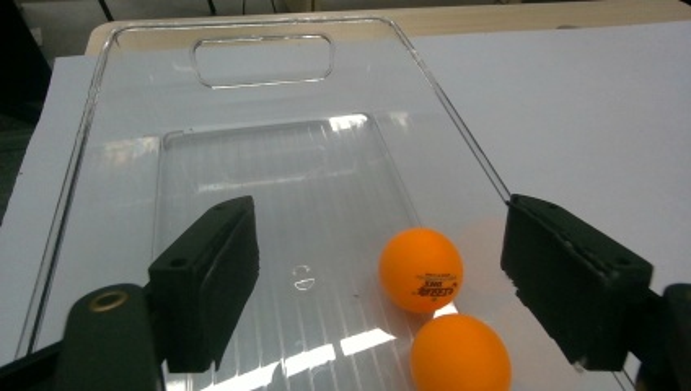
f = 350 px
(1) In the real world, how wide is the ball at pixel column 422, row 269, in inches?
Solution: 1.5 in.
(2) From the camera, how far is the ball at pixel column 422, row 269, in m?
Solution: 0.156 m.
